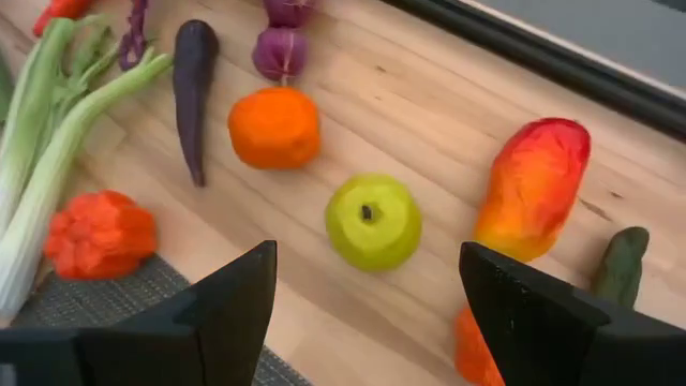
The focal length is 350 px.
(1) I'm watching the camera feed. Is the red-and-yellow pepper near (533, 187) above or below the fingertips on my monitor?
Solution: above
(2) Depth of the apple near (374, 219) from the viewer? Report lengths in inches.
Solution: approximately 9.3in
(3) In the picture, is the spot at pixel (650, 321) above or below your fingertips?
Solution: below
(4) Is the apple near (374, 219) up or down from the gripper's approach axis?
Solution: down
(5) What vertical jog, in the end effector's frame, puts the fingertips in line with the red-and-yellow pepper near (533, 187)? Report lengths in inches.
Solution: 0.9in down
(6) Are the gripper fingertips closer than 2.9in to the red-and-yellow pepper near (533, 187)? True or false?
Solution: false
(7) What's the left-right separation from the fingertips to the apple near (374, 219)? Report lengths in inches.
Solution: 0.5in right
